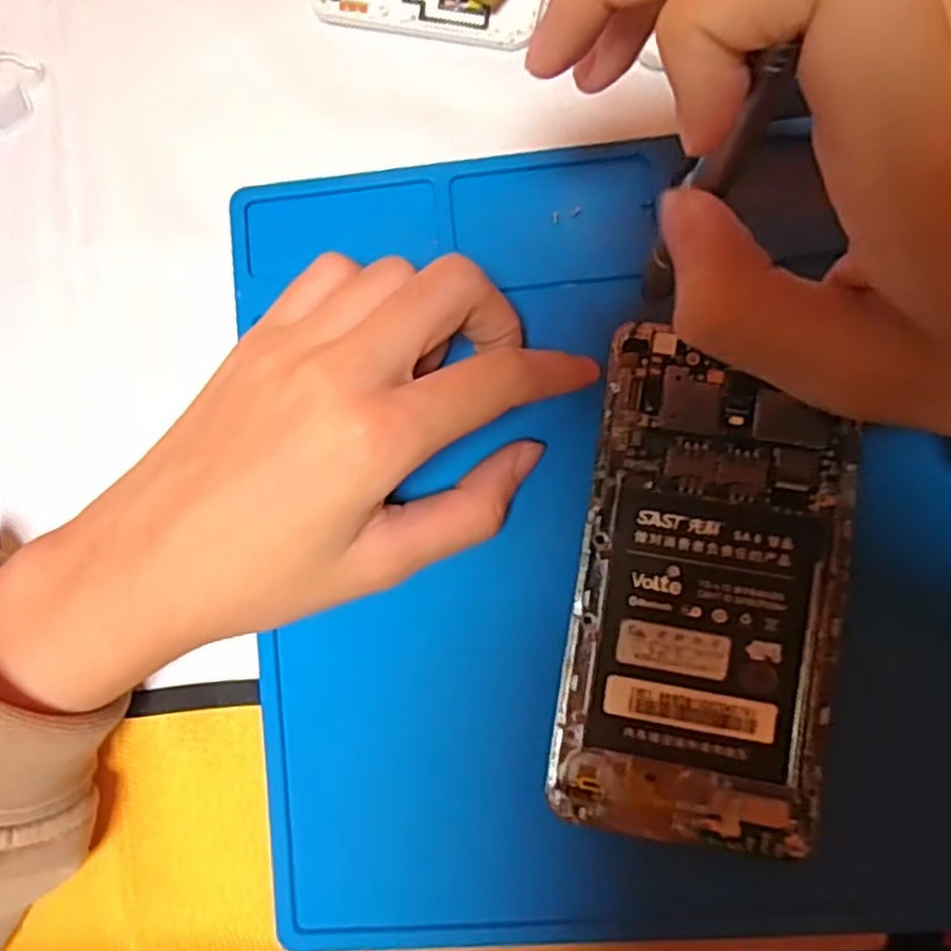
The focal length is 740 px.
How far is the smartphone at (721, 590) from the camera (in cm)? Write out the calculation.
Opposite edges: (745, 375), (673, 845)
Actual size parallel to the image plane ≈ 13.2 cm
Size in pixels = √((745 − 673)² + (845 − 375)²) = 475 px
Depth = focal length × actual size / size in pixels = 740 × 13.2 / 475 = 20.6 cm
